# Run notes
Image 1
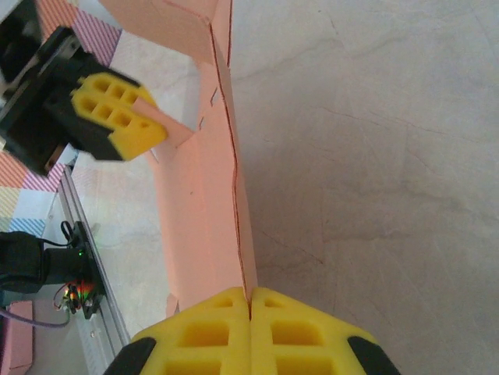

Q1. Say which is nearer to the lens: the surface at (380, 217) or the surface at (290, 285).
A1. The surface at (380, 217).

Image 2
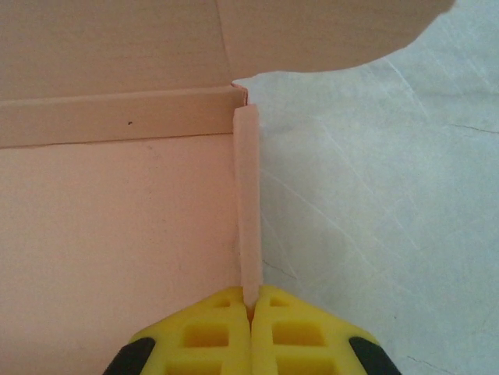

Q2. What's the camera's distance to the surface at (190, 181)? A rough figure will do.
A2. 5 inches.

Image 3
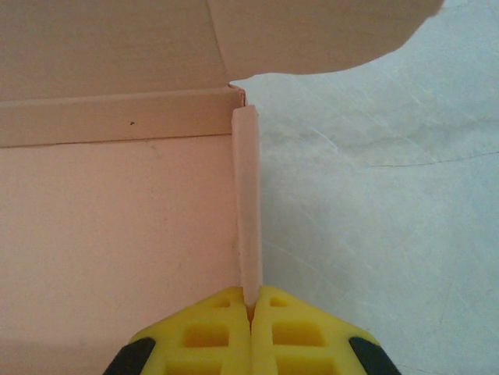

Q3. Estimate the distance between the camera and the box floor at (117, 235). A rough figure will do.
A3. 5 inches.

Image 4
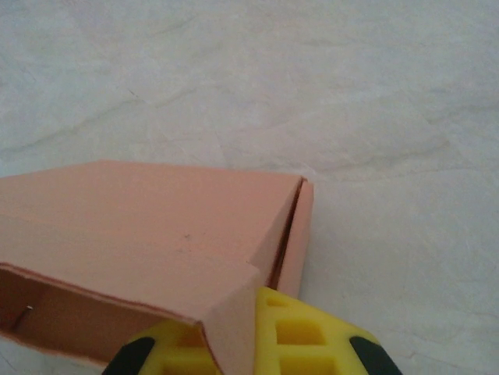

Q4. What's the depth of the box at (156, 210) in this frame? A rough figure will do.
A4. 5 inches.

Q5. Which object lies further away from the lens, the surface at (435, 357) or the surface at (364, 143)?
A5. The surface at (364, 143).

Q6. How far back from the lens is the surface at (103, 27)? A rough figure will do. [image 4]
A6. 16 inches.

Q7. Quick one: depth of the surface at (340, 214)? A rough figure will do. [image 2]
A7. 5 inches.

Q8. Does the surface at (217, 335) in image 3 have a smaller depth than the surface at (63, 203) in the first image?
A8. Yes.

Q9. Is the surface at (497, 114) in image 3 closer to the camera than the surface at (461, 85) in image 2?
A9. No.

